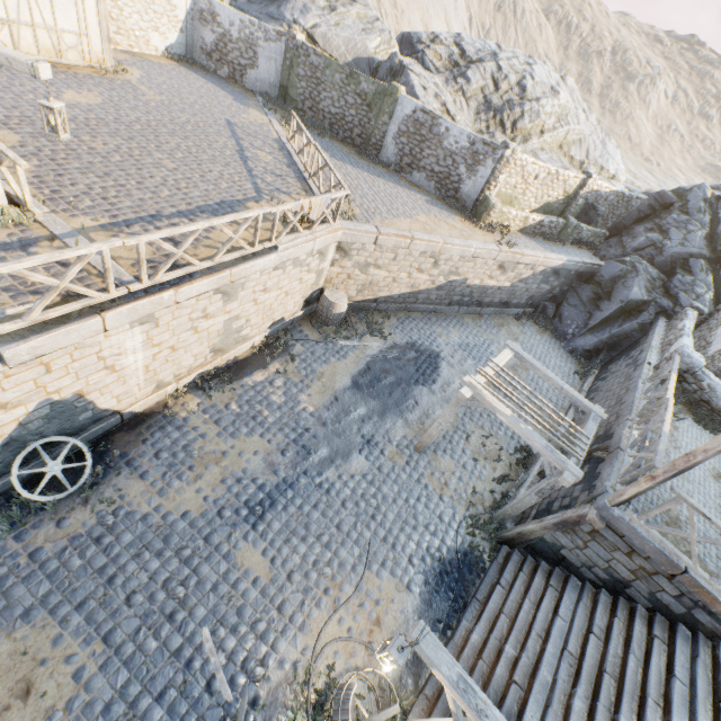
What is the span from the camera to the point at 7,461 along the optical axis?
6555 millimetres

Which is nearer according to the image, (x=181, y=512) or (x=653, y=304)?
(x=181, y=512)

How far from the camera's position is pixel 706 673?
6.41 meters

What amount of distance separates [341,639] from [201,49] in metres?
27.1

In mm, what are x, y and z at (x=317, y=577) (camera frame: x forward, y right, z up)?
(7555, -909, -4545)

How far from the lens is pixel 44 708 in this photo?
5230 millimetres

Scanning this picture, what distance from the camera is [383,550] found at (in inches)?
330

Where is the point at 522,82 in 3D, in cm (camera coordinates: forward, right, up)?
(2233, 1001, 1720)

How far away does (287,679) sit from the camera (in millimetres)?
6309

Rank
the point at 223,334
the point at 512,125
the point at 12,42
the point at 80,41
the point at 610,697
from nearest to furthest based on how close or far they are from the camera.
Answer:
the point at 610,697
the point at 223,334
the point at 12,42
the point at 80,41
the point at 512,125

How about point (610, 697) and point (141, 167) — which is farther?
point (141, 167)

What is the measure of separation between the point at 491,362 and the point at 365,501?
4966mm

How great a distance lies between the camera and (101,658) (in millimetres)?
5754

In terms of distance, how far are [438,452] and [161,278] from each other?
28.2ft

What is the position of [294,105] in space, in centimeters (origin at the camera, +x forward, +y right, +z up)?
(1958, -358, 1386)

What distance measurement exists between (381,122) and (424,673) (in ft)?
67.5

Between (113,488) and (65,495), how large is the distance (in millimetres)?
783

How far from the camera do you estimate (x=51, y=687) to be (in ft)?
17.6

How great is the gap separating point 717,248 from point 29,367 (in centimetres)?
2530

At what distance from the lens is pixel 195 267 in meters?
7.67

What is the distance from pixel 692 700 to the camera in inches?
240

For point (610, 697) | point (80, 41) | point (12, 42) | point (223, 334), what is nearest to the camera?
point (610, 697)

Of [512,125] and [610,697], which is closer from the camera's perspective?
[610,697]
